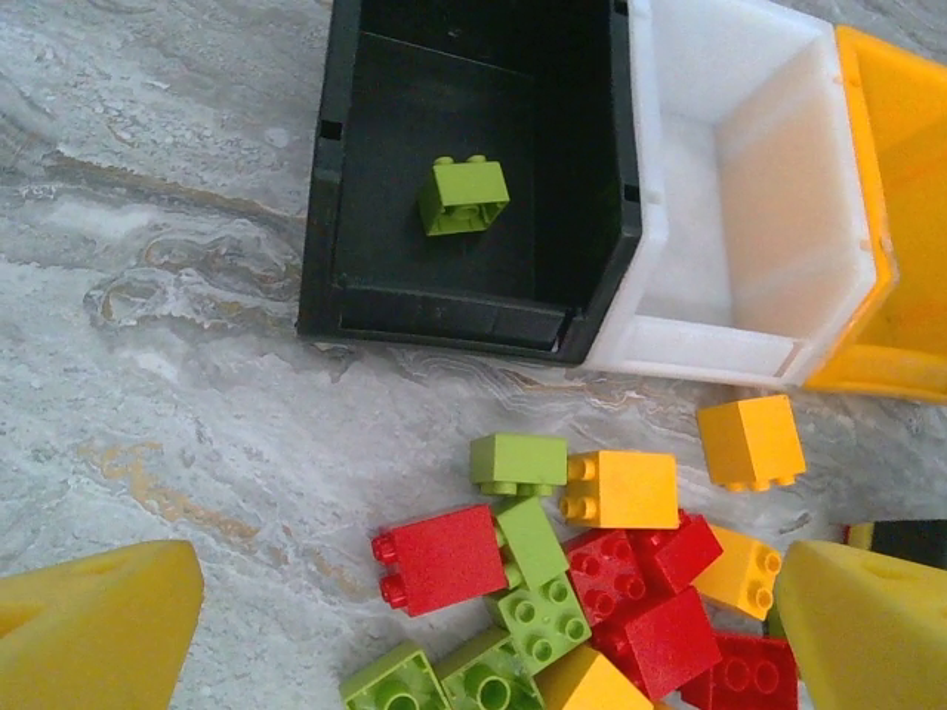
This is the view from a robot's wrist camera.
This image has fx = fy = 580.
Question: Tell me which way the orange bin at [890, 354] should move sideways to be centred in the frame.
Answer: left

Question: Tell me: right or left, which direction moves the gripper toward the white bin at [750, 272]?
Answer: right

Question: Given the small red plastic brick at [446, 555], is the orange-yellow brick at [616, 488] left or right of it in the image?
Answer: right

